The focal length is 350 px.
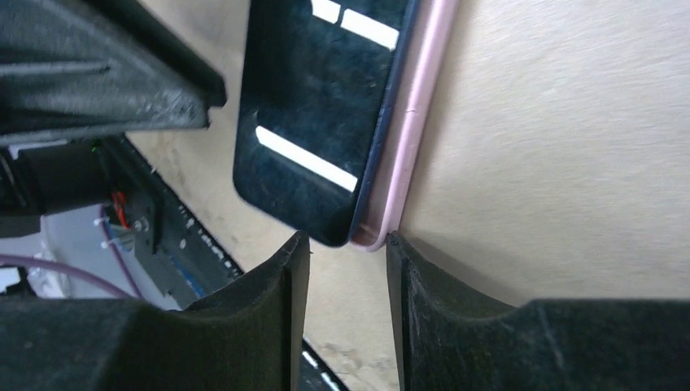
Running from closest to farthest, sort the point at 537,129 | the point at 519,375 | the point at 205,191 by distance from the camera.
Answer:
the point at 519,375 → the point at 537,129 → the point at 205,191

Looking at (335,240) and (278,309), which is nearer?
(278,309)

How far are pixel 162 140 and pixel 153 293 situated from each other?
0.191m

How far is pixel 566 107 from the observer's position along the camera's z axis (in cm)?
10.6

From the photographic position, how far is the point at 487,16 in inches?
4.43

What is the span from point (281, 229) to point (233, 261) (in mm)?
73

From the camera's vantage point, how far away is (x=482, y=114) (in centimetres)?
12.2

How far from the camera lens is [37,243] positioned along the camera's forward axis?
0.757 m

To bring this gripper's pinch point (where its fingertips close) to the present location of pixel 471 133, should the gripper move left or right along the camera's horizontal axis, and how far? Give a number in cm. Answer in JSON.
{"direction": "right", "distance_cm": 4.4}

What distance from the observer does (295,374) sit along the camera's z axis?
10.7 cm

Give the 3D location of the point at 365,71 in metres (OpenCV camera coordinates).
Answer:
(0.005, -0.046, 0.123)

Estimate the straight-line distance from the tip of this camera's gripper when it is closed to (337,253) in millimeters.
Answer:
41

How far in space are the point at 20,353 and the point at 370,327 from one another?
0.559 ft

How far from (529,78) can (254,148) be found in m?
0.113

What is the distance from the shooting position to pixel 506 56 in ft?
0.369

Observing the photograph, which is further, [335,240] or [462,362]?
[335,240]

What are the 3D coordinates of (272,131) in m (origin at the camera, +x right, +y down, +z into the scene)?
(-0.034, -0.030, 0.152)

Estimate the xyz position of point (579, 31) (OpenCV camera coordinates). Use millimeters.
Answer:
(65, -48, 99)

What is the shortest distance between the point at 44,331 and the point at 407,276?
77 mm

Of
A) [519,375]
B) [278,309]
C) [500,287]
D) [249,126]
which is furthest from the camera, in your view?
[249,126]

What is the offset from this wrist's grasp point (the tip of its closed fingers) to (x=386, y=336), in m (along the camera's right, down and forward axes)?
(0.019, 0.055, 0.033)

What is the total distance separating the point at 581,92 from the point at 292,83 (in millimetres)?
99

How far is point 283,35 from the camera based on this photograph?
13.6cm

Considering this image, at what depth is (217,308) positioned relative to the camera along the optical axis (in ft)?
0.229

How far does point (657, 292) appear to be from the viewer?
0.342 feet

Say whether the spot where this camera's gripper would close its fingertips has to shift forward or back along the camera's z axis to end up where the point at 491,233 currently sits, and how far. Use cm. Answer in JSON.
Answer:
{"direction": "back", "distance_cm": 1.8}
